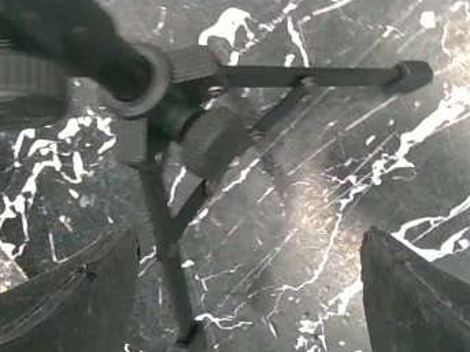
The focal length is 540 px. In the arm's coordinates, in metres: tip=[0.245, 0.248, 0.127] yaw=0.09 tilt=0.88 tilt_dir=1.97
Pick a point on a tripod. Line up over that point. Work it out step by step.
Tripod: at (40, 29)
Going straight down, the gripper lands at: (330, 201)
Offset right in the picture ≈ -0.023 m
Offset up in the picture ≈ 0.048 m
Picture right, in the arm's axes = (cos(yaw), sin(yaw)) = (cos(0.09), sin(0.09)) = (0.996, 0.090)
Picture up, in the arm's axes = (-sin(yaw), cos(yaw)) = (-0.090, 0.996)
Move = offset right × picture right + offset up × picture up = -0.023 × (0.996, 0.090) + 0.048 × (-0.090, 0.996) = (-0.027, 0.046) m
Target = tip + move = (0.245, 0.248) + (-0.027, 0.046) = (0.218, 0.294) m
Length of the move = √((-0.027)² + 0.046²) = 0.053 m
Already lined up (within 0.02 m)? 0.053 ≥ 0.02, so no
